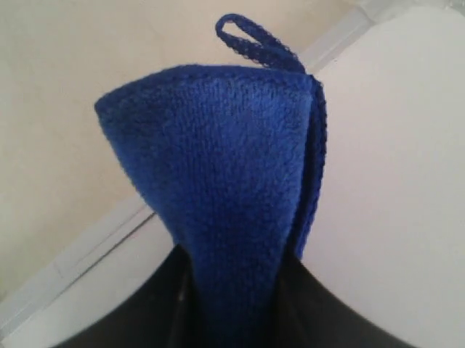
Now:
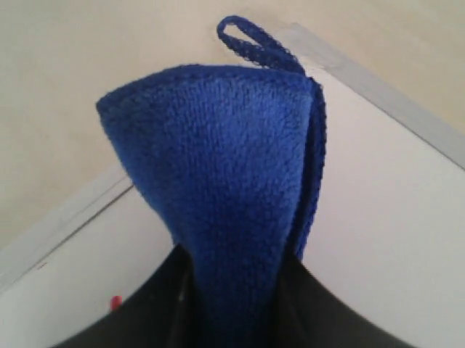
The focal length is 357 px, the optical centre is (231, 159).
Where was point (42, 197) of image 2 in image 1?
hidden
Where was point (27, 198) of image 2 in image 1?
hidden
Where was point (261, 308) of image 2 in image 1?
on the gripper
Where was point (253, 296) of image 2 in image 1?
on the gripper
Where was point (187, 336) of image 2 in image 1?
on the gripper
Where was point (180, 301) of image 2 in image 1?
on the gripper
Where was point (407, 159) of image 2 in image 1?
out of view
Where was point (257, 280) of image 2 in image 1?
on the gripper
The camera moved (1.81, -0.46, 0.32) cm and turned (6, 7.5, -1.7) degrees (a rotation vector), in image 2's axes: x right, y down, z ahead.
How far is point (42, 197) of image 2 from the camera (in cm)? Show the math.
Match in image 1: hidden, so can't triangulate
Estimated depth ≈ 16.9 cm
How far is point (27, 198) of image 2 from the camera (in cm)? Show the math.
Match in image 1: hidden, so can't triangulate
Estimated depth ≈ 17.0 cm
